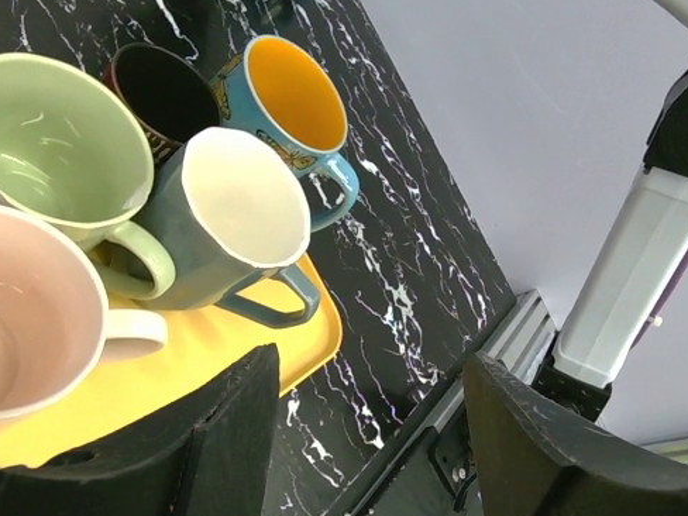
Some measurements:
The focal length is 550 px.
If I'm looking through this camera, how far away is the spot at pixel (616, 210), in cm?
around 72.3cm
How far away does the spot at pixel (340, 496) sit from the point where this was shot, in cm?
around 41.0cm
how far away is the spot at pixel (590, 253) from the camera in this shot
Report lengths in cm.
around 76.2cm
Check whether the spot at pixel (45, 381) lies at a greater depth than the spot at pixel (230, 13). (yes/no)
no
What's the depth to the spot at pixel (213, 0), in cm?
around 53.2cm
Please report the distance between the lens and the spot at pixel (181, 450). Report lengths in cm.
around 7.8cm
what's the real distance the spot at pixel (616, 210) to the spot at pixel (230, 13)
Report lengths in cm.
around 53.6cm
